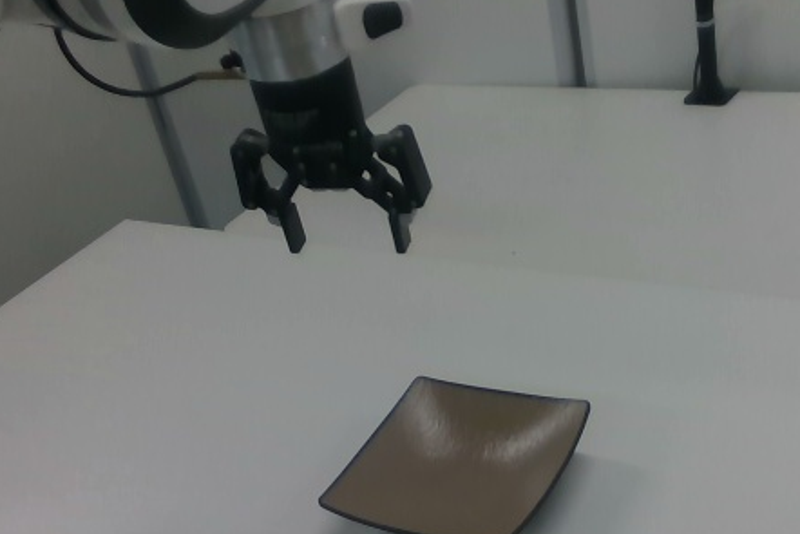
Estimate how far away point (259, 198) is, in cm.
87.2
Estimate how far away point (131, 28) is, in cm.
65.1
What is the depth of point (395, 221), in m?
0.855
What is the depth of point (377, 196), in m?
0.841
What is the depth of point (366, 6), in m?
0.766
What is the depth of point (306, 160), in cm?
83.1
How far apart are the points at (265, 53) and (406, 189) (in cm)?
14.9
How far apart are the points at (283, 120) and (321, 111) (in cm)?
2.9
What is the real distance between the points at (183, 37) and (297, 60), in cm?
10.2
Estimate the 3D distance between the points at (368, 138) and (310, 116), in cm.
5.8
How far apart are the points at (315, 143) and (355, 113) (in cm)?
3.8
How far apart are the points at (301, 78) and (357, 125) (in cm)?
5.8
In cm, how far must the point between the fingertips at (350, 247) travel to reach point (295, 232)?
4.6
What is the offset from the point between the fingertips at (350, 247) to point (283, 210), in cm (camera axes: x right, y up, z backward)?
-5.0, 2.7, 2.5
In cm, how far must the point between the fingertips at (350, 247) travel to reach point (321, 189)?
6.4
